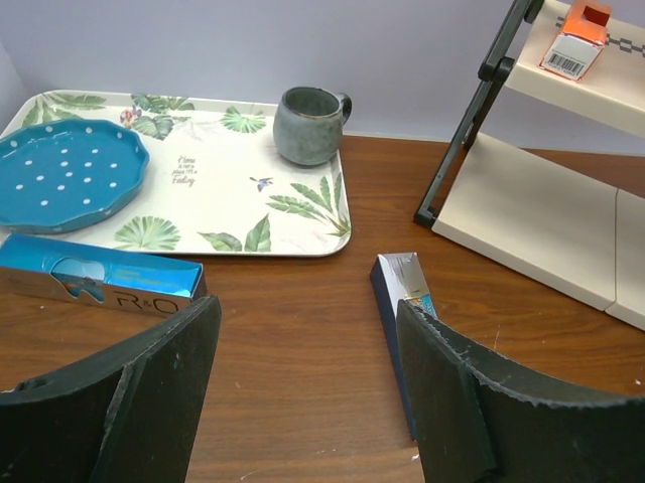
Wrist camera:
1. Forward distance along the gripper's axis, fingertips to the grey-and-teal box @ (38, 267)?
about 14.6 cm
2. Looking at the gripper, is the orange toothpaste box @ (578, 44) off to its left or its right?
right
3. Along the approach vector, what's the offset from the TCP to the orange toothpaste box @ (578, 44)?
about 25.7 cm
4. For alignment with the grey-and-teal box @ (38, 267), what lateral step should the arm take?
26.1 cm to the left
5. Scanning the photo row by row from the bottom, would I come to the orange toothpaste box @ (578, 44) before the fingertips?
no
